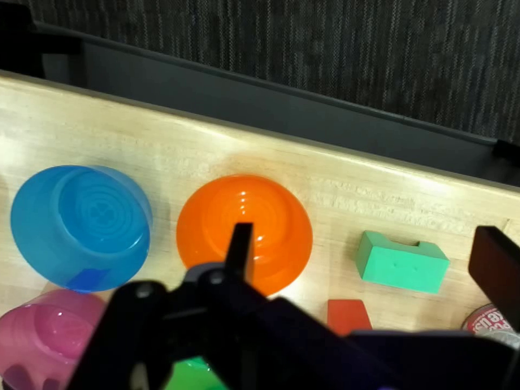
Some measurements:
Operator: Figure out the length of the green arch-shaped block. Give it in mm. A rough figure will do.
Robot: About 83 millimeters.
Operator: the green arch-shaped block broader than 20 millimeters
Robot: Yes.
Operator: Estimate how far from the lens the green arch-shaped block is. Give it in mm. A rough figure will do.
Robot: About 366 millimeters.
